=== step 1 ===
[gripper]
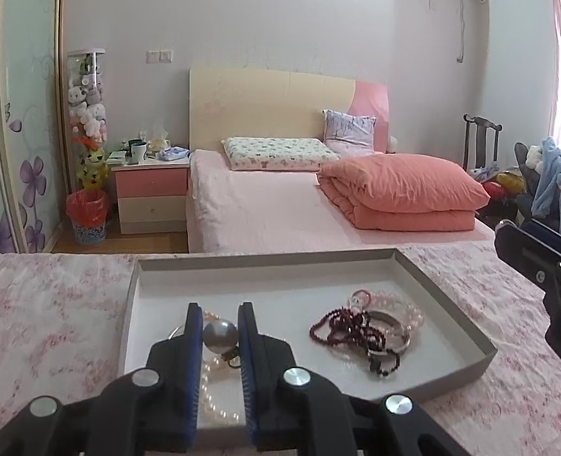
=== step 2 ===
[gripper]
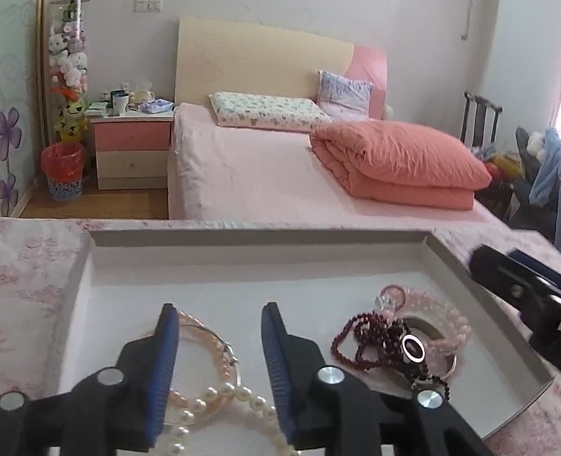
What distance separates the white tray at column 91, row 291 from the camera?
Roughly 21.1 centimetres.
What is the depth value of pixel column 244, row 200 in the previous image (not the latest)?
Roughly 145.8 centimetres.
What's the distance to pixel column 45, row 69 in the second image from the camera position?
Roughly 149.5 centimetres.
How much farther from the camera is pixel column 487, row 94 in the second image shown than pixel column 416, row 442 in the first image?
246.1 centimetres.
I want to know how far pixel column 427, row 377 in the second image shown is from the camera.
Roughly 19.6 centimetres.
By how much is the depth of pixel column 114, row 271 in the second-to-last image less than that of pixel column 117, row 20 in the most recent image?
120.8 centimetres.
